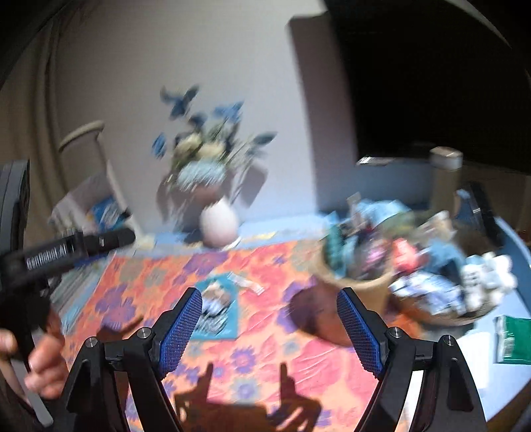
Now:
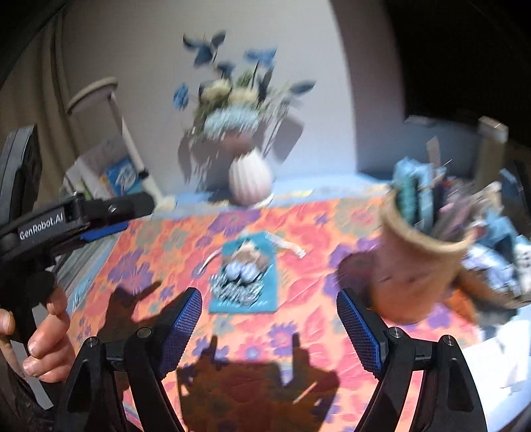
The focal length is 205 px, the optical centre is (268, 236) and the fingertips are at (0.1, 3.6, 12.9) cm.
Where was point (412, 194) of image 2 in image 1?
[339, 242]
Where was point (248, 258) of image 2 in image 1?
[213, 296]
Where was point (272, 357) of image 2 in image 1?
[235, 374]
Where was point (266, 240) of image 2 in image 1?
[229, 281]
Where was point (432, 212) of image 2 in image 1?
[353, 255]
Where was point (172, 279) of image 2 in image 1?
[153, 313]
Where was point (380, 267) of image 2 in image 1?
[315, 301]
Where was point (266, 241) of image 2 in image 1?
[229, 282]
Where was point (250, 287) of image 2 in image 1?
[216, 319]
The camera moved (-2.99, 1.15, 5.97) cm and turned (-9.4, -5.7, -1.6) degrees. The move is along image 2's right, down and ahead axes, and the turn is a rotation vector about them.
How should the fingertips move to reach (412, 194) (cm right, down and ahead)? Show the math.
Match in image 1: (339, 242)
Lens distortion: too large to triangulate
Estimated depth ≈ 14.8 cm
Right of the camera ≈ 12.9 cm
Down from the camera ≈ -3.7 cm
From the fingertips = (right, down, depth) − fingertips = (12.9, -3.7, 14.8) − (0.1, 3.6, 12.9) = (12.8, -7.3, 1.9) cm
Would the fingertips close on that exact spot? no
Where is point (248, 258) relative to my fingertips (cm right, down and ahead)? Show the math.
Match in image 1: (213, 296)
Lens distortion: too large to triangulate
Estimated depth ≈ 26.5 cm
Right of the camera = (x − centre x) × depth ÷ focal length = (248 − 268) × 26.5 ÷ 205 = -2.6 cm
Down from the camera = (y − centre y) × depth ÷ focal length = (258 − 236) × 26.5 ÷ 205 = 2.8 cm
From the fingertips = (right, down, depth) − fingertips = (-2.6, 2.8, 26.5) − (0.1, 3.6, 12.9) = (-2.7, -0.8, 13.6) cm
Would the fingertips close on that exact spot? no
